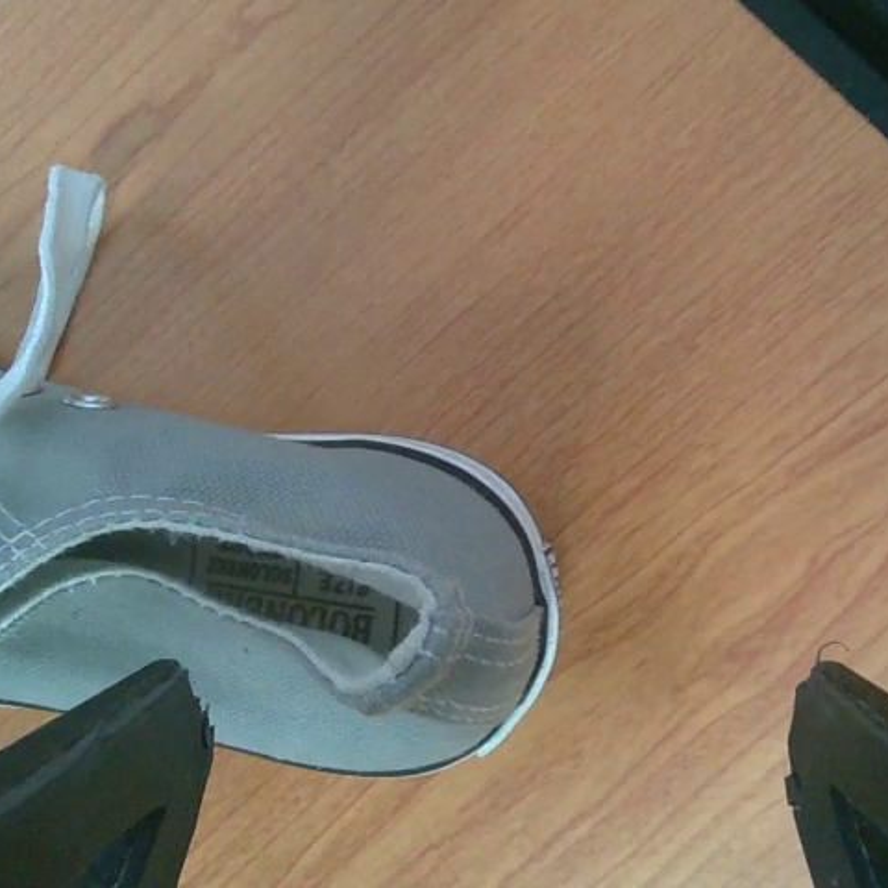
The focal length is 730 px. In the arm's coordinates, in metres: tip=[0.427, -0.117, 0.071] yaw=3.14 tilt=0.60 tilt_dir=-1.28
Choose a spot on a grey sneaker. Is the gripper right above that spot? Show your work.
Grey sneaker: at (23, 498)
Spot straight below the gripper: (493, 699)
Gap right in the picture ≈ -0.073 m
Gap up in the picture ≈ 0.027 m
Picture right, in the arm's axes = (cos(yaw), sin(yaw)) = (cos(3.14), sin(3.14)) = (-1.000, 0.002)
Picture up, in the arm's axes = (-sin(yaw), cos(yaw)) = (-0.002, -1.000)
Move = gap right × picture right + gap up × picture up = -0.073 × (-1.000, 0.002) + 0.027 × (-0.002, -1.000) = (0.073, -0.027) m
Target = tip + move = (0.427, -0.117) + (0.073, -0.027) = (0.500, -0.144) m
Length of the move = √(0.073² + (-0.027)²) = 0.078 m
Lined up (within 0.02 m)? 0.078 ≥ 0.02, so no
